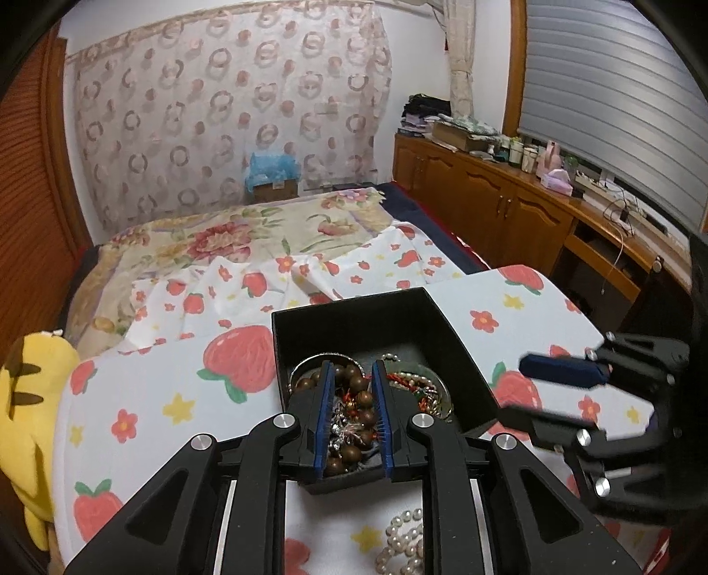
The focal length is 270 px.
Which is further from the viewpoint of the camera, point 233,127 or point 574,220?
point 233,127

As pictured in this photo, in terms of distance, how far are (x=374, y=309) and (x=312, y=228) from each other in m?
0.884

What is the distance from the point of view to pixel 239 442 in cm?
7.2

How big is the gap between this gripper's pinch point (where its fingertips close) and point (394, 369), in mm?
98

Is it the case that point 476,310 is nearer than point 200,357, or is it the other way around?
point 200,357

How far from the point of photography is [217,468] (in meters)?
0.060

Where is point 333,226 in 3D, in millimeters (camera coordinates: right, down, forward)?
(-80, -296, 1047)

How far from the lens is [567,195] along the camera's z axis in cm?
96.6

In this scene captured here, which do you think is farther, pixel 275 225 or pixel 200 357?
pixel 275 225

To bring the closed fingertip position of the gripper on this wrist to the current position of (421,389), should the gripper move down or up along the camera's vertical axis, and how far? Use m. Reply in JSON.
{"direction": "down", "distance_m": 0.037}

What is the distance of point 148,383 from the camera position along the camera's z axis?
0.199 metres

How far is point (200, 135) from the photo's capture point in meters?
1.344

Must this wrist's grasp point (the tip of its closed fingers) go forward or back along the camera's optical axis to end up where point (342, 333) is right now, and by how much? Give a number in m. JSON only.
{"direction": "forward", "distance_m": 0.096}

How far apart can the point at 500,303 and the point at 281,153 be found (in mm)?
1876

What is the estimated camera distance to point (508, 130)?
1.347 m

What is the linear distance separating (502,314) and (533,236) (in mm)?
1119

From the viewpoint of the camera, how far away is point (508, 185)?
1148 mm

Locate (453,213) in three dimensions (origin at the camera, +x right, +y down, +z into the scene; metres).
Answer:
(0.640, -0.563, 1.604)

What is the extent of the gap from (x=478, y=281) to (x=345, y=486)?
292 mm

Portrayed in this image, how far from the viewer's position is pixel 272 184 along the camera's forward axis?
1619 millimetres

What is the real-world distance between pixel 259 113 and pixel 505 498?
6.651 feet

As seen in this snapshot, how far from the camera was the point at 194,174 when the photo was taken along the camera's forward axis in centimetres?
149.2

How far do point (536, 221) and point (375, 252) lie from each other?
87.0 centimetres

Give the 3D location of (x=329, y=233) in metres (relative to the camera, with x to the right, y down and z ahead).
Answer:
(-0.089, -0.255, 1.000)

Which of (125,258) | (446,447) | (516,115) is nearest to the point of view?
(446,447)

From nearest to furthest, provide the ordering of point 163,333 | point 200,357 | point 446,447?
1. point 446,447
2. point 200,357
3. point 163,333

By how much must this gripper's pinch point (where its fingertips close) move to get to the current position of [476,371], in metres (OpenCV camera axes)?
(0.084, 0.013, 0.036)
